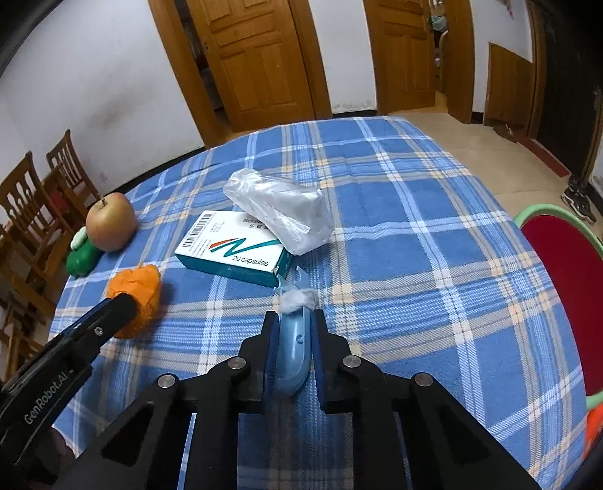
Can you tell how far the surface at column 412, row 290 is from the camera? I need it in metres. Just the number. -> 0.13
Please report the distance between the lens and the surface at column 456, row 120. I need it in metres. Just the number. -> 1.46
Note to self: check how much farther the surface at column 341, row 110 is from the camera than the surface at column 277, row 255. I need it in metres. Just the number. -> 1.31
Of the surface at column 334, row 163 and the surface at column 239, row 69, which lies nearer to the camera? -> surface at column 334, row 163
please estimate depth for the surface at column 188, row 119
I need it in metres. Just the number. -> 1.36
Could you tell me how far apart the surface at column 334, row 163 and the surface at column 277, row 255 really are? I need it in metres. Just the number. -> 0.14
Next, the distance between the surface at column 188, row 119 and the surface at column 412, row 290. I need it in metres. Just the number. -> 1.83
